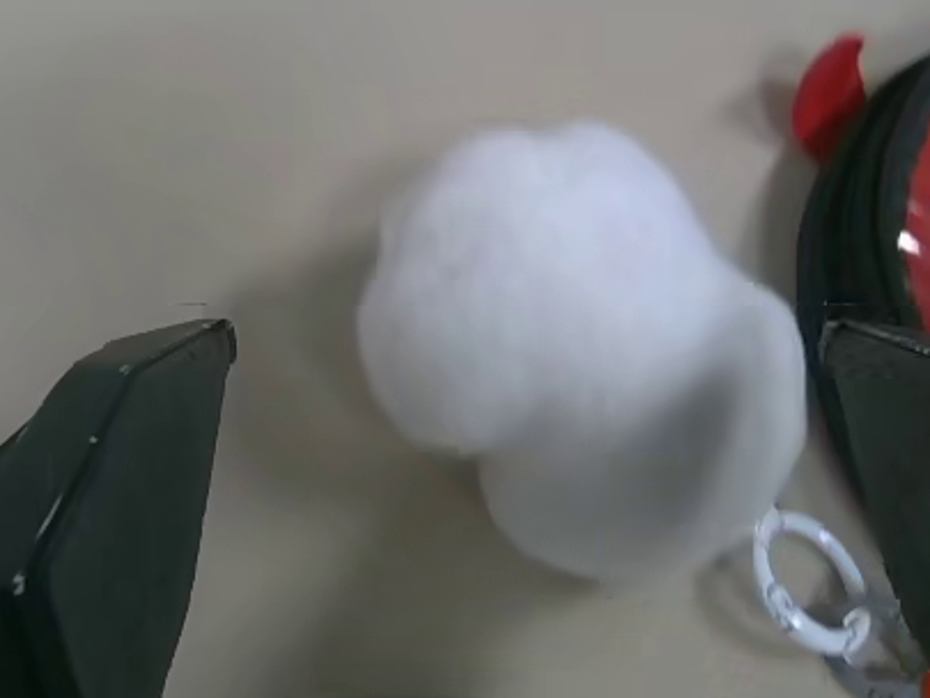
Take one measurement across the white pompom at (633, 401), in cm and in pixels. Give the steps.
Real size ≈ 5.8 cm
Edges: (418, 186), (752, 520)
Apparent size = √((752 - 418)² + (520 - 186)²) = 472 px
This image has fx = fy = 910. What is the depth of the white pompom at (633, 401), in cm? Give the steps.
Distance = focal length × real size / apparent size = 910 × 5.8 / 472 = 11.2 cm
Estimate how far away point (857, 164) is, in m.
0.16
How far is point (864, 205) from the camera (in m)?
0.16
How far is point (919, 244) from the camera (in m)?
0.16
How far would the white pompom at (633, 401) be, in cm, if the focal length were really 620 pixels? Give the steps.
Distance = focal length × real size / apparent size = 620 × 5.8 / 472 = 7.6 cm
